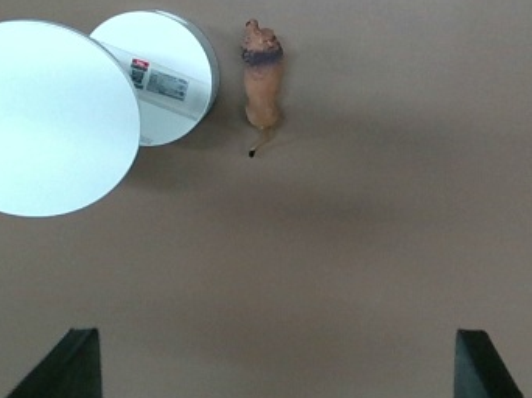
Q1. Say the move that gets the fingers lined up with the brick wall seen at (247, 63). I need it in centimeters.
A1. not in the image

